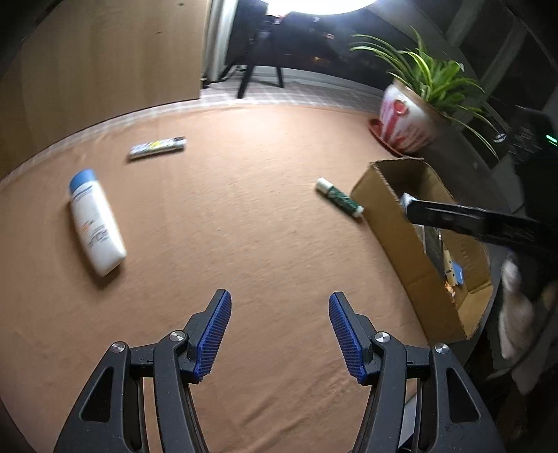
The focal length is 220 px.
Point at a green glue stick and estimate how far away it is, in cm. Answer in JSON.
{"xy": [324, 186], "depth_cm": 27.0}
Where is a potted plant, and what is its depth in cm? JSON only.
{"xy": [429, 89], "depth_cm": 26.7}
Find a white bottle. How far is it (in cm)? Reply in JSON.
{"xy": [101, 241], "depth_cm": 15.5}
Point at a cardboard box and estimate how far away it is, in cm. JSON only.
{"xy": [448, 320], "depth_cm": 17.6}
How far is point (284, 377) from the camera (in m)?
0.166
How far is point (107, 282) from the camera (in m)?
0.159
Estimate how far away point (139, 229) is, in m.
0.194
